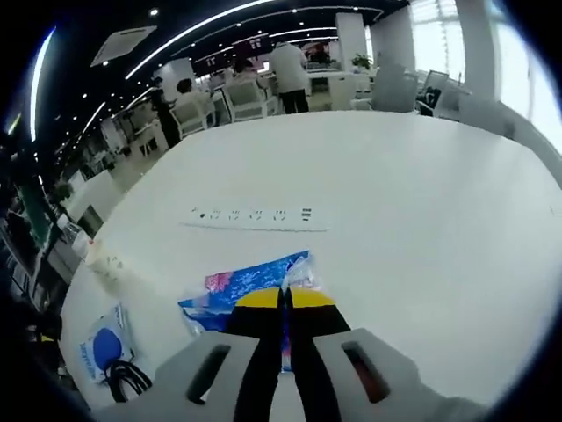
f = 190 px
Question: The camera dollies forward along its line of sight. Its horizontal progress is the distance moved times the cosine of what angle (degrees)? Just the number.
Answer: 43

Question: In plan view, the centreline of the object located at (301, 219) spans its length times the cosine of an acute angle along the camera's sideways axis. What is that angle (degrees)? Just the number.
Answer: 13

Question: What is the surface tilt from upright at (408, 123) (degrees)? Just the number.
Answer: 90

